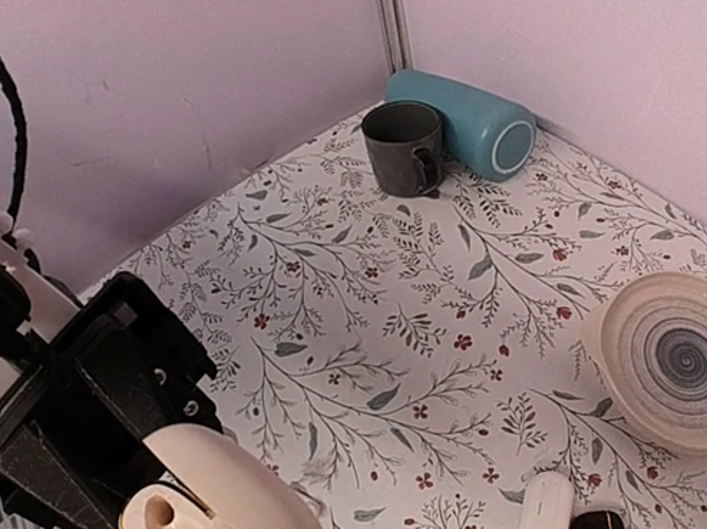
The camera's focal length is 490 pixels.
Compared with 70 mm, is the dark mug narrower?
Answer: no
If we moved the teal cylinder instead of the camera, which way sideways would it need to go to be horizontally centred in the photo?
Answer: left
